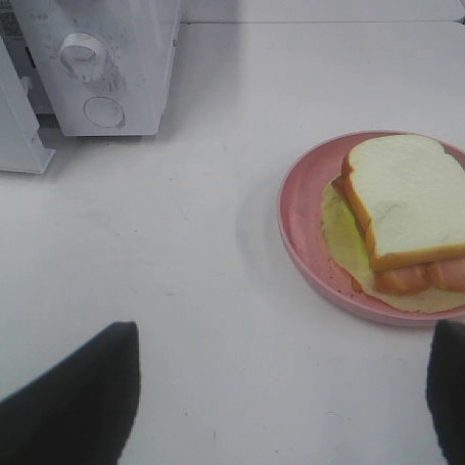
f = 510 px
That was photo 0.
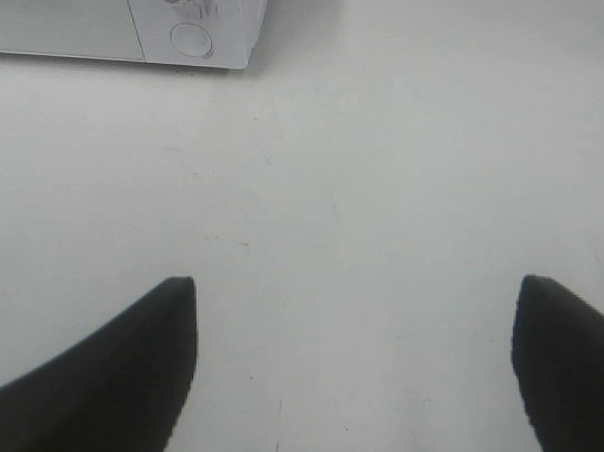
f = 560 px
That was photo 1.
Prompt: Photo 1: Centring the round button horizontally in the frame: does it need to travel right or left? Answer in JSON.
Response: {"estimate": "right"}

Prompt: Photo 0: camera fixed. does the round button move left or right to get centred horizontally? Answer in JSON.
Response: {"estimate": "right"}

